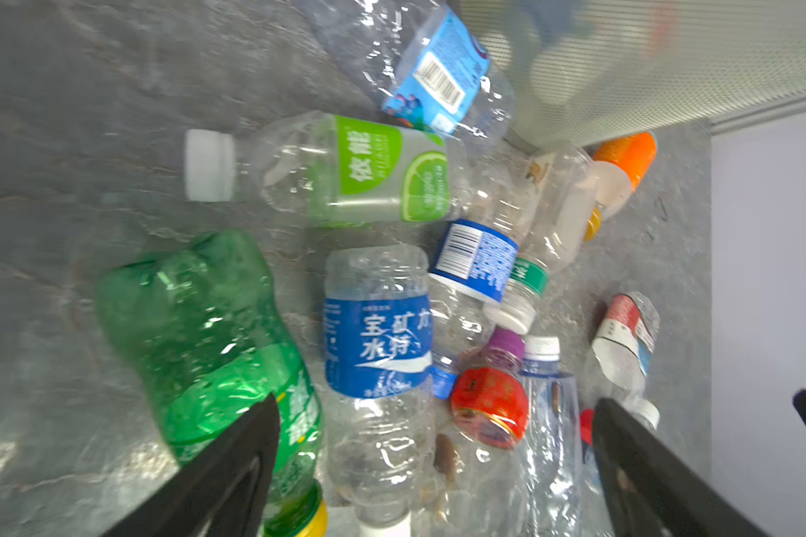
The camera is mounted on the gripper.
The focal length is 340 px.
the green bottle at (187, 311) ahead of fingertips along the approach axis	4.7 centimeters
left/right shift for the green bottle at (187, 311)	left: 9.3 centimeters
